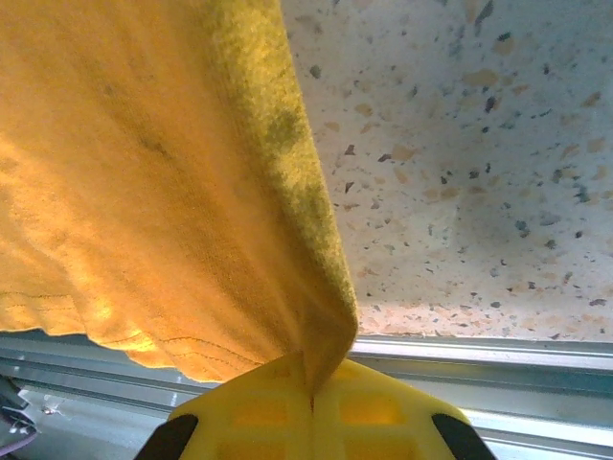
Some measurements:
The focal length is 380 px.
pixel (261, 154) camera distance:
0.074 m
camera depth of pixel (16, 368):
0.276 m
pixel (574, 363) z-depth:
0.097 m
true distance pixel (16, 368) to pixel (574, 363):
0.344 m
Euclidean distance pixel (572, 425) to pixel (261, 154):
0.122 m
